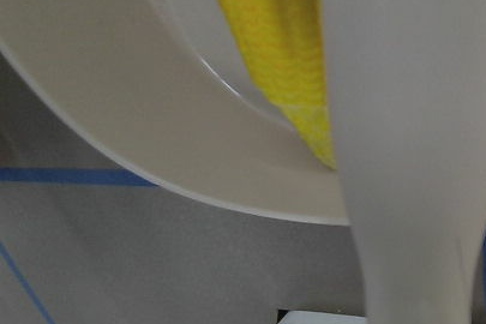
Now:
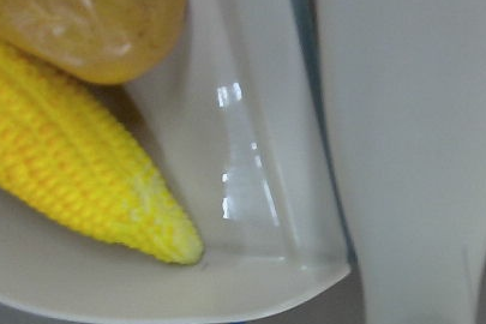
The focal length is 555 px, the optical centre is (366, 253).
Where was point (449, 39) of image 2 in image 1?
out of view
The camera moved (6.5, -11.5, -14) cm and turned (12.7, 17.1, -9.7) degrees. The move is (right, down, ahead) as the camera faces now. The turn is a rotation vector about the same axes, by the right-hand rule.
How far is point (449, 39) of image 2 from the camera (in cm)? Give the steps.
Match in image 1: out of view, so can't triangulate
Depth ~ 14.2 cm
